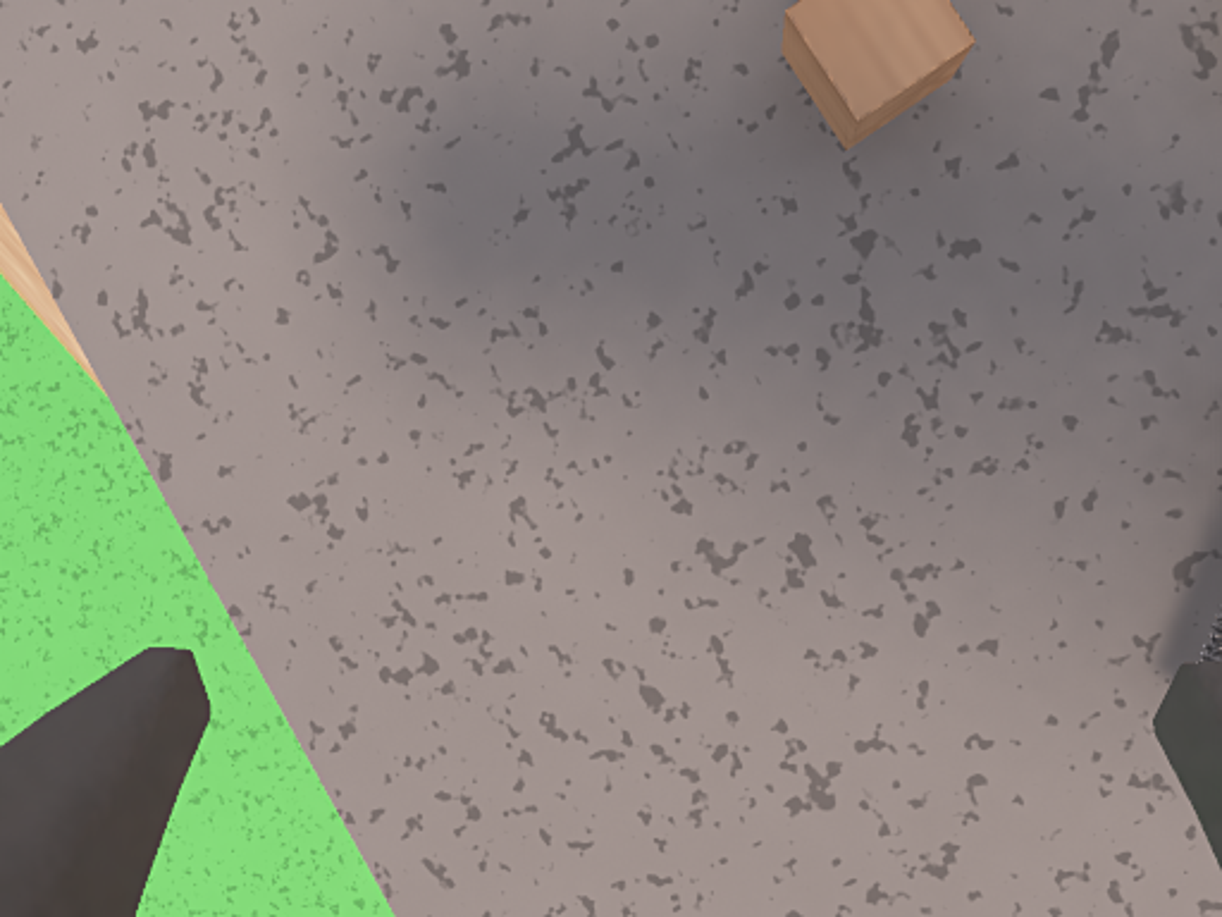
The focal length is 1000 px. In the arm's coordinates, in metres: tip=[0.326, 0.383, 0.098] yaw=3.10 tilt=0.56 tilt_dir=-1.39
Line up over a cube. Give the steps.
Cube: at (872, 58)
Spot straight below the gripper: (717, 532)
Offset right in the picture ≈ 0.024 m
Offset up in the picture ≈ 0.085 m
Picture right, in the arm's axes = (cos(yaw), sin(yaw)) = (cos(3.10), sin(3.10)) = (-0.999, 0.042)
Picture up, in the arm's axes = (-sin(yaw), cos(yaw)) = (-0.042, -0.999)
Move = offset right · picture right + offset up · picture up = 0.024 · (-0.999, 0.042) + 0.085 · (-0.042, -0.999) = (-0.028, -0.084) m
Goal = tip + move = (0.326, 0.383) + (-0.028, -0.084) = (0.298, 0.299) m
Length of the move = √((-0.028)² + (-0.084)²) = 0.089 m
Lined up already (within 0.02 m)? 0.089 ≥ 0.02, so no
